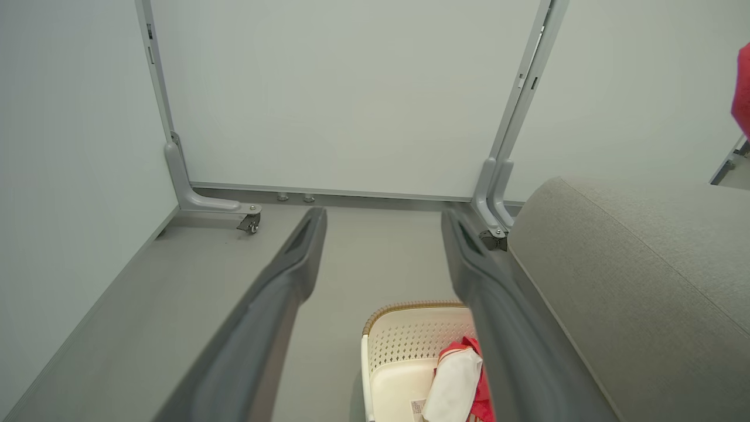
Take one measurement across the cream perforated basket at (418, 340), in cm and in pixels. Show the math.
Real size ≈ 18.3 cm
Edges: (418, 302), (418, 401)
Size in pixels = 401 - 302 = 99 px
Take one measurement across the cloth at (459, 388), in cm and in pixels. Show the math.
Real size ≈ 6.7 cm
Edges: (433, 380), (475, 393)
Size in pixels = √((475 - 433)² + (393 - 380)²) = 44 px
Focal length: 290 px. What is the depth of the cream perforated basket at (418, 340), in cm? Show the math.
Depth = focal length × real size / size in pixels = 290 × 18.3 / 99 = 53.6 cm
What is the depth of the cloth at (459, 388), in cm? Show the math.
Depth = focal length × real size / size in pixels = 290 × 6.7 / 44 = 44.2 cm
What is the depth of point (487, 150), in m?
0.923
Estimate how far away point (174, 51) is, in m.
0.677
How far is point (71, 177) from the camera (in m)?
0.423
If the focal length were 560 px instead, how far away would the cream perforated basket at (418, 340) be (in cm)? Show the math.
Depth = focal length × real size / size in pixels = 560 × 18.3 / 99 = 103.5 cm
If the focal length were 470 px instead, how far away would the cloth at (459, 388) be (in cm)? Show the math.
Depth = focal length × real size / size in pixels = 470 × 6.7 / 44 = 71.6 cm
